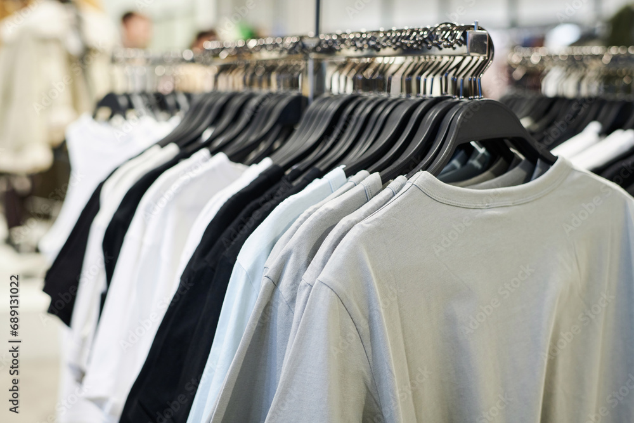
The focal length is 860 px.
Okay, and how long is the crew neck collar at <493, 193>? [cm] No need to be exact. Best guess, 19 centimeters.
Which is more close to camera, the crew neck collar at <493, 193> or the metal clothing rack at <312, 51>? The crew neck collar is closest.
